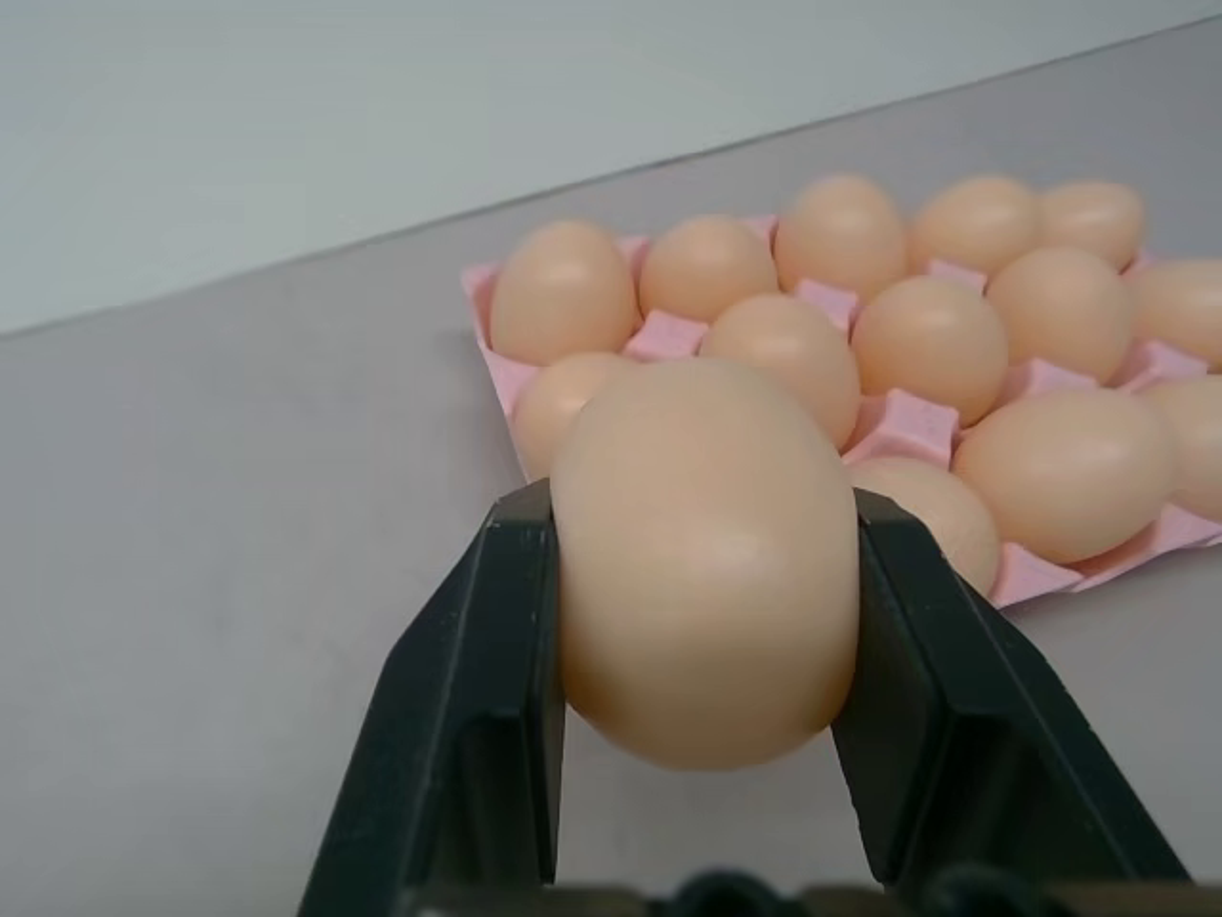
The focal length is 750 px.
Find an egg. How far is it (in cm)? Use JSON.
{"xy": [703, 566], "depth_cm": 7.3}
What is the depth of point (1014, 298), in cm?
20.4
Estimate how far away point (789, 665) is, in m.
0.073
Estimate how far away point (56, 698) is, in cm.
14.9
